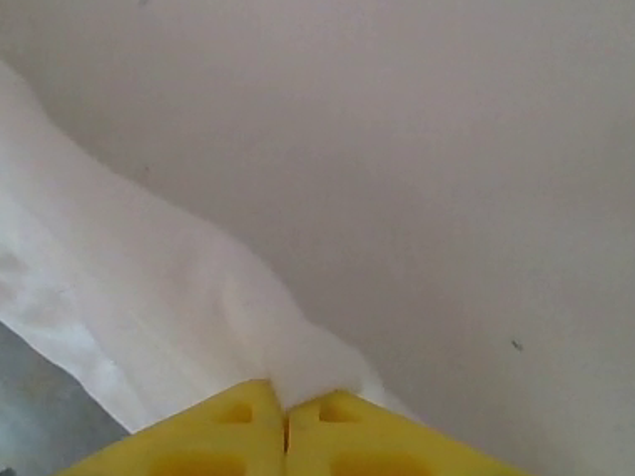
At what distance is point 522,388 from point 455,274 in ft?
0.081

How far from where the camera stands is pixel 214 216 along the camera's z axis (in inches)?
7.05

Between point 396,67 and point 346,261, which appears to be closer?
point 396,67

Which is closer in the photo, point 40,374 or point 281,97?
point 281,97

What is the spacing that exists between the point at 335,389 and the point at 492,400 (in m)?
0.057

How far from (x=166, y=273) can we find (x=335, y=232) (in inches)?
1.90

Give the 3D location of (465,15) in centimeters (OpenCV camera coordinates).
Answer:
(2.6, -3.8, 11.1)

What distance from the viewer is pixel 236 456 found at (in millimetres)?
73

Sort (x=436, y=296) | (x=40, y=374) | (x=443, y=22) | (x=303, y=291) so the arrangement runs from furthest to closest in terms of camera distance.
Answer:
(x=40, y=374) > (x=303, y=291) > (x=436, y=296) > (x=443, y=22)

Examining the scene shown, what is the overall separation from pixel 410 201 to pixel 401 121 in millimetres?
16

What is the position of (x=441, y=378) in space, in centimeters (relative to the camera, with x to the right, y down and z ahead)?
(2.6, 2.9, 14.3)

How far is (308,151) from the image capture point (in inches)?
5.80

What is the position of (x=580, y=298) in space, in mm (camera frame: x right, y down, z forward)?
(45, 10, 115)

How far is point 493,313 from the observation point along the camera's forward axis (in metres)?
0.128

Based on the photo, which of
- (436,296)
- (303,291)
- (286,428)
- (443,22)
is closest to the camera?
(286,428)

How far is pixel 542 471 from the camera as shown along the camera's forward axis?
13.3 centimetres

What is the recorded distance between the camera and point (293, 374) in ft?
0.300

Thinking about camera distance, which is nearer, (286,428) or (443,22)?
(286,428)

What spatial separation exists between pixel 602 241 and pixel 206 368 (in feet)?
0.224

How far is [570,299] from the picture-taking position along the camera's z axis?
11.6 centimetres

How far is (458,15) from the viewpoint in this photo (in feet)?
0.365

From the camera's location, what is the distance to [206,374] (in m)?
0.110

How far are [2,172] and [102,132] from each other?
88mm
